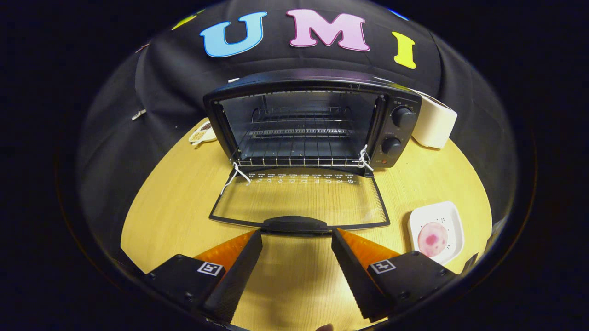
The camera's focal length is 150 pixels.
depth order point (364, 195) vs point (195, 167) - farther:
point (195, 167)
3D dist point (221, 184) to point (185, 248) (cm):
17.3
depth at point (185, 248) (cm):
18.2
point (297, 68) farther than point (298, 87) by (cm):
35.2
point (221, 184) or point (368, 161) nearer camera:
point (368, 161)
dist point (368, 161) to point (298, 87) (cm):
17.4
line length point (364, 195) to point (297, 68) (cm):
63.8
